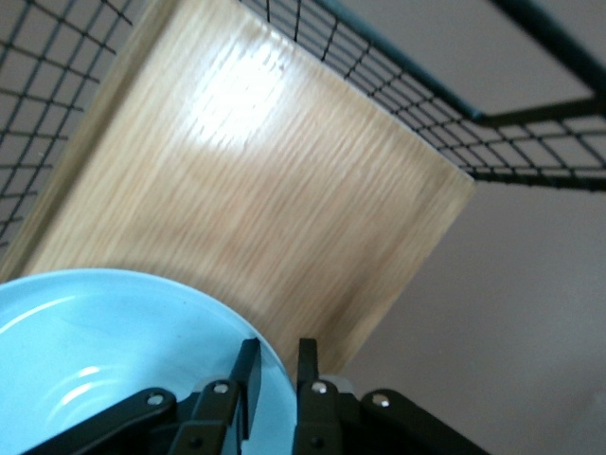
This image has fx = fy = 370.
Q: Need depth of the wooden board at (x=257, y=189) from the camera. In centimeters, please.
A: Maybe 15.5 cm.
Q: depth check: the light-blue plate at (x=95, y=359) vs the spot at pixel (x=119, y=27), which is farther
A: The spot at pixel (x=119, y=27) is more distant.
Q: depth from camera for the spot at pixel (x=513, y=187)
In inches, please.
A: Looks like 13.0 in.
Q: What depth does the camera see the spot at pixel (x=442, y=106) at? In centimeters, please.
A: Depth: 30.7 cm.
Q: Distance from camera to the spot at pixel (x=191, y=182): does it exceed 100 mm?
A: yes
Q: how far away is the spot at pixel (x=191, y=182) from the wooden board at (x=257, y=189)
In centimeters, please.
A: Somewhere around 2.7 cm.
